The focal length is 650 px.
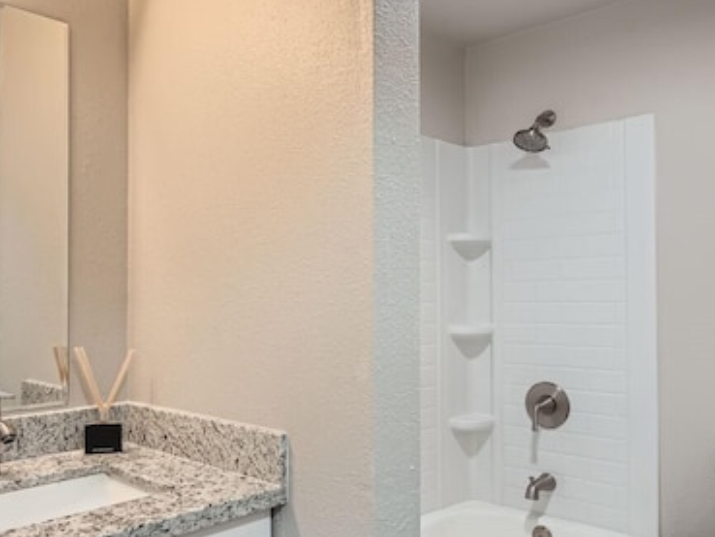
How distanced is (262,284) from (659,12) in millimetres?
2106

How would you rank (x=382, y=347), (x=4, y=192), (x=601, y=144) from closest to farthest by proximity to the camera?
(x=382, y=347)
(x=4, y=192)
(x=601, y=144)

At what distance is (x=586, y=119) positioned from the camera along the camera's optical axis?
279 centimetres

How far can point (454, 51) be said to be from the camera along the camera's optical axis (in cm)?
307

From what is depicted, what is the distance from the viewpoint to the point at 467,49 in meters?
3.12

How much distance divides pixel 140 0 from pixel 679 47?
197 centimetres

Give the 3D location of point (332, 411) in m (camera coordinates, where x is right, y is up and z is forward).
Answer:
(-0.05, -0.27, 1.21)

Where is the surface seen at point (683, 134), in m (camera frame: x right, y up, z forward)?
(1.19, 0.49, 2.55)

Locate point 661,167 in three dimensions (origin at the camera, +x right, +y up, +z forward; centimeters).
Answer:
(114, 37, 259)

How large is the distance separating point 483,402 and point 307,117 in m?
2.01

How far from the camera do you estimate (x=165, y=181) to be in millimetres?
1573

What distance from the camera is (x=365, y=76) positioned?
1186mm

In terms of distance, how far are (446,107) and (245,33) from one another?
173 centimetres

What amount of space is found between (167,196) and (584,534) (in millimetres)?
2093

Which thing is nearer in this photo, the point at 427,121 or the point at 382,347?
the point at 382,347

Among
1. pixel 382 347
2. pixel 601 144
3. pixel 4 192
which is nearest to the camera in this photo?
pixel 382 347

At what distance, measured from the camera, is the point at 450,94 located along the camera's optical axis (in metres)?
3.02

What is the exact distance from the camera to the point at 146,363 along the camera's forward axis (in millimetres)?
1608

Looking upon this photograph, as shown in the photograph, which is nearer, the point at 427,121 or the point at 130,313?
the point at 130,313

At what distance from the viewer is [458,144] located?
10.00ft

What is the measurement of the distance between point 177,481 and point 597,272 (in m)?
2.00

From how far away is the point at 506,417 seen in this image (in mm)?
2909

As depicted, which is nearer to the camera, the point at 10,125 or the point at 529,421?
the point at 10,125
